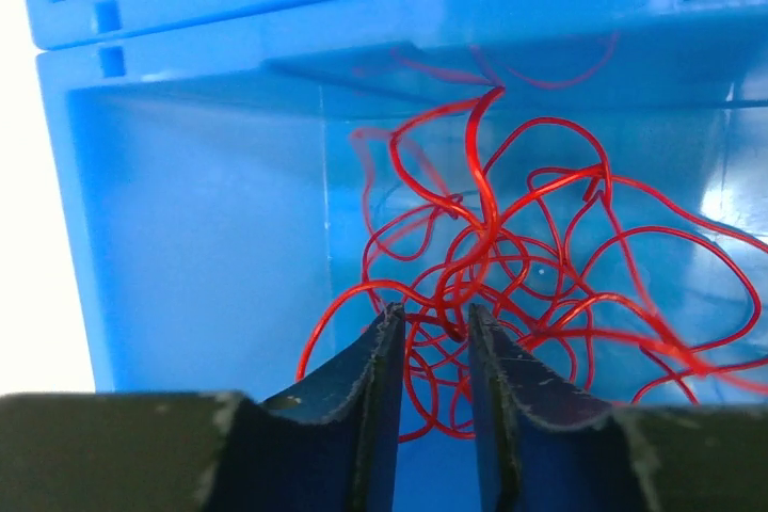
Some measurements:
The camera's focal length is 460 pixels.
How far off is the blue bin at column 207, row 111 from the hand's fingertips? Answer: 11.0 cm
